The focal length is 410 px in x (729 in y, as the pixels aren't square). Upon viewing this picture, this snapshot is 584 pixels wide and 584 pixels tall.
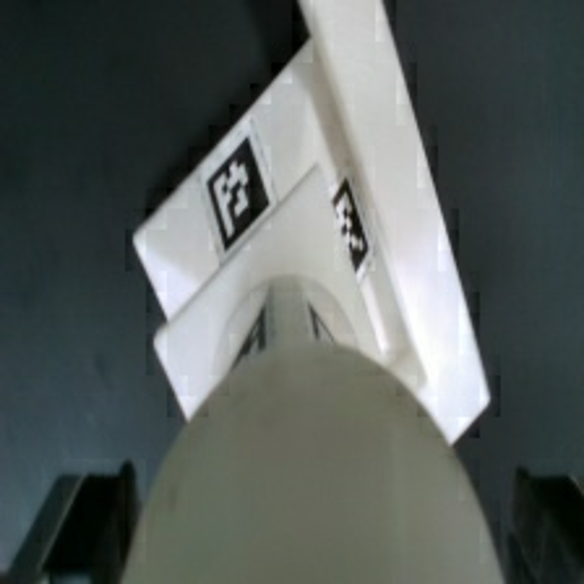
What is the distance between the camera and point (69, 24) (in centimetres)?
16.2

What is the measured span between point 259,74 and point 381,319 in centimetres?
8.0

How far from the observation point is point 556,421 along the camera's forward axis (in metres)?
0.213

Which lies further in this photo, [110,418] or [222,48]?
[110,418]

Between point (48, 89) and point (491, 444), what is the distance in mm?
223

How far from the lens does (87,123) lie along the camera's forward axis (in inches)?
6.63

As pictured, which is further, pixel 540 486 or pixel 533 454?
pixel 533 454

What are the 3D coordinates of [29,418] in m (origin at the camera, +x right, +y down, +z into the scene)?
(-0.120, 0.033, 0.186)

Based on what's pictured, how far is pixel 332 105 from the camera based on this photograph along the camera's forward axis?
0.167 metres

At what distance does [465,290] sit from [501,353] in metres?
0.028

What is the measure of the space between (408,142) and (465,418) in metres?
0.073

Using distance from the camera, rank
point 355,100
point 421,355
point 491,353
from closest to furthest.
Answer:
point 355,100 < point 421,355 < point 491,353

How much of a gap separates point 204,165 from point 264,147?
0.084 ft

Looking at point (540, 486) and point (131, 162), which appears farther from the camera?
point (131, 162)

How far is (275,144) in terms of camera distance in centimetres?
16.2

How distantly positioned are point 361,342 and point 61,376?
5.41 inches

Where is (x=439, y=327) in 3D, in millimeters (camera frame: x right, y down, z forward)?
(59, 9, 169)

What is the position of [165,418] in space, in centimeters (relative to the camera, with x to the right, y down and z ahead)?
(-6.1, 3.4, 19.2)

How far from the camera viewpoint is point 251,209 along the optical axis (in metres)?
0.160

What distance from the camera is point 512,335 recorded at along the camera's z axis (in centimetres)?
20.3

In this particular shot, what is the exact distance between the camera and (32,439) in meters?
0.188

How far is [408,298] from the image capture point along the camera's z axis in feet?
0.543

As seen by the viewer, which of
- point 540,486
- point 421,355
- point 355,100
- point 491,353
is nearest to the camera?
point 540,486
